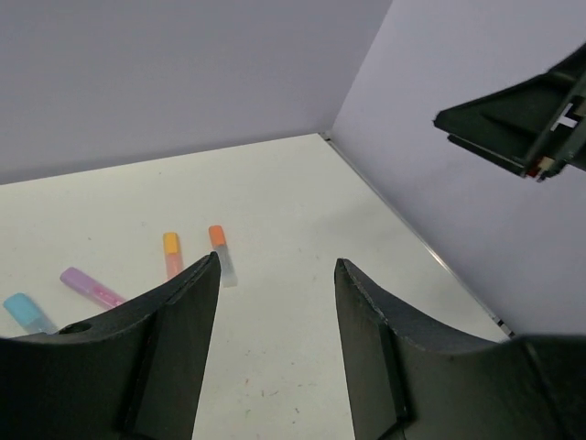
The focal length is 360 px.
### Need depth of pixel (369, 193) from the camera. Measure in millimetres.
864 mm.

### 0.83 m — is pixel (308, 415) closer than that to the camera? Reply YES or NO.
YES.

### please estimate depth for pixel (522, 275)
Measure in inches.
28.1 in.

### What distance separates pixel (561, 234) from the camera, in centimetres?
64.2 cm.

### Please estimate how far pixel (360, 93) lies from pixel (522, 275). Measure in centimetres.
55.0 cm.

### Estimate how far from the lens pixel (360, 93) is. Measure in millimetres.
898 mm.

